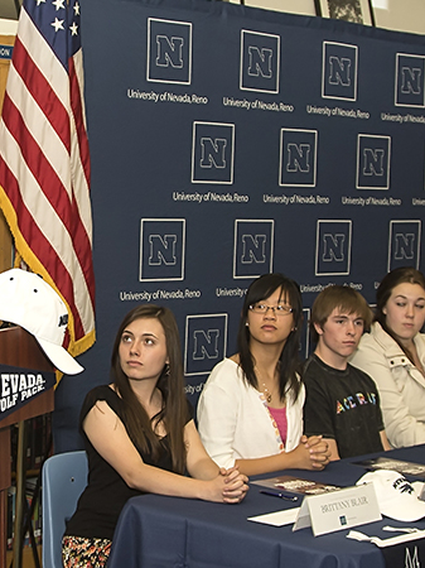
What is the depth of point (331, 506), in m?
2.271
